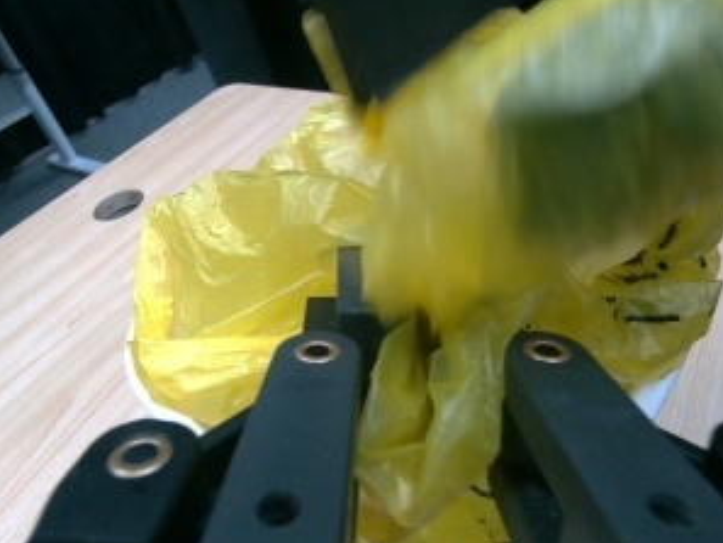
**Note to self: check how much farther the surface at (276, 303) is from the camera than the surface at (480, 278). Use centimetres. Leave out the unit.**
4.8

**Note to self: check how much farther the surface at (237, 37) is from the camera than the surface at (458, 271). Use centimetres. Leave out the unit.**
145.5

**Note to self: check how much farther the surface at (69, 364) is from the camera than the surface at (193, 434). Use centimetres. Leave out the unit.**
29.8

